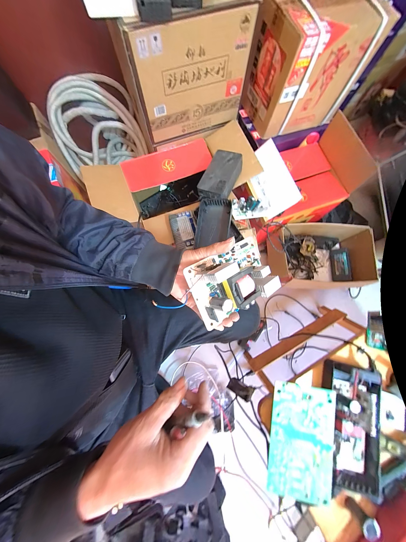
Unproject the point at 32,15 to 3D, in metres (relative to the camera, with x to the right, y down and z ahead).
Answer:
(-0.628, -0.941, 0.678)

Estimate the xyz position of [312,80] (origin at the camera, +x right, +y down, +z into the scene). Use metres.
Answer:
(0.347, -0.605, 0.584)

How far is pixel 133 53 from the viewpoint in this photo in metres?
0.487

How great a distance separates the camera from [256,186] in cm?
73.1

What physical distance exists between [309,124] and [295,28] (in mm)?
323

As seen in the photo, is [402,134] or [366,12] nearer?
[366,12]

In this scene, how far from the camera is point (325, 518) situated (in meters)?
0.295

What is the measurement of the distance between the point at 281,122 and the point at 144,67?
0.500 m

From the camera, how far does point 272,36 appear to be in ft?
1.805

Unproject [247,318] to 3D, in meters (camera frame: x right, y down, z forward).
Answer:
(0.109, 0.116, 0.447)

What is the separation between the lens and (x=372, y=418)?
290 millimetres

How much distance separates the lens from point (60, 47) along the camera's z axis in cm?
76.0

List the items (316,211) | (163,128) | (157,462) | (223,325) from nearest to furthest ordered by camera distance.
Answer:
(157,462) < (223,325) < (163,128) < (316,211)

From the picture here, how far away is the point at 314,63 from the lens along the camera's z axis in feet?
1.764

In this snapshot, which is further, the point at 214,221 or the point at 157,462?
the point at 214,221

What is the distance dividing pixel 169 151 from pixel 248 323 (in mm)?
759

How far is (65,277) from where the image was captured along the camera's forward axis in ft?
0.807

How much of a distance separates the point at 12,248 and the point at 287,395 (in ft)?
1.331

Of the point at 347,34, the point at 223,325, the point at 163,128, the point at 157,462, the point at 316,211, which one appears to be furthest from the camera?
the point at 316,211

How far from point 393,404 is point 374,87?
1532 mm

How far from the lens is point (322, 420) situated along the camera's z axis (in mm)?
279

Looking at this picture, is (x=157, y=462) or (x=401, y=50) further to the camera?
(x=401, y=50)

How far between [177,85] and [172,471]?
89.9 centimetres
